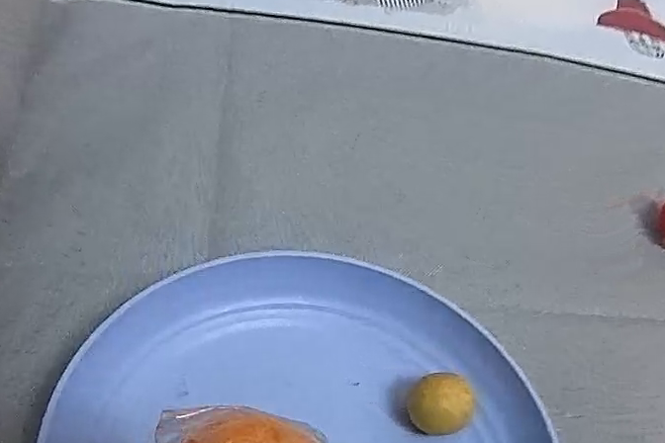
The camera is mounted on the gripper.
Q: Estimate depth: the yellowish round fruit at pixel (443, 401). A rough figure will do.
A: Approximately 28 centimeters
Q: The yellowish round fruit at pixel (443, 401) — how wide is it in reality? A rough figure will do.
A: Approximately 3 centimeters
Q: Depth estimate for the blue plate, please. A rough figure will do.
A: Approximately 31 centimeters
